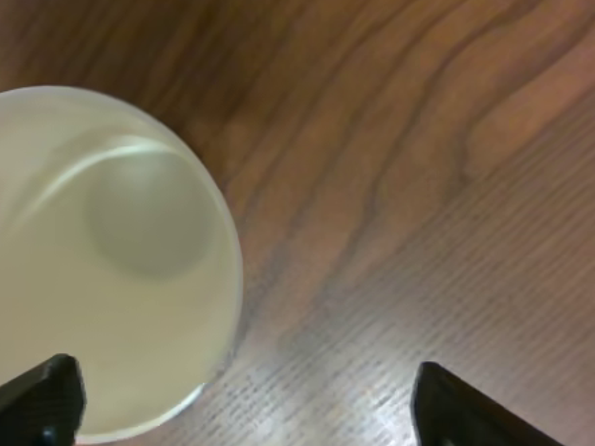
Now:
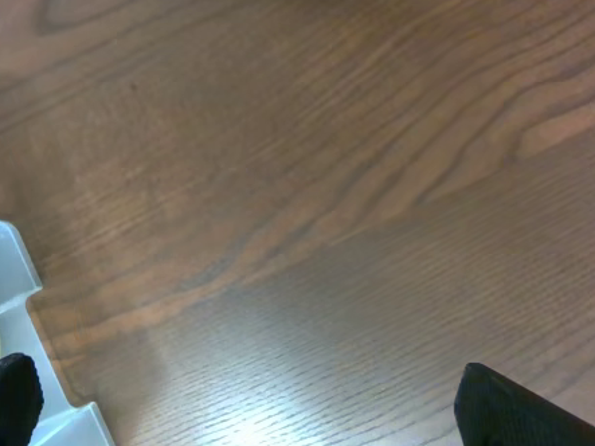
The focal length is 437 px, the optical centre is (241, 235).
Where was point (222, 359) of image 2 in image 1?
out of view
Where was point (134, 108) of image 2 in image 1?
out of view
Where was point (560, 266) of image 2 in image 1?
[576, 333]
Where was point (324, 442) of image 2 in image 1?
out of view
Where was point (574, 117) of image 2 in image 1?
[551, 80]
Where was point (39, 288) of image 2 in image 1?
out of view
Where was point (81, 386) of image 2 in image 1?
out of view
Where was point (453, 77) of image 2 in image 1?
[322, 61]
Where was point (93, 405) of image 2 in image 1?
out of view
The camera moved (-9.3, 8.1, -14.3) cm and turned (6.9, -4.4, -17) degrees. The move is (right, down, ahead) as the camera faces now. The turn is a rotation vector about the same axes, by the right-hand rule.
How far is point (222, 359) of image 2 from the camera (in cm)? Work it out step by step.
In image 1: out of view, so can't triangulate
Estimated depth ≈ 34.2 cm
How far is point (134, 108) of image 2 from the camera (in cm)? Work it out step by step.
In image 1: out of view, so can't triangulate
Estimated depth ≈ 33.8 cm
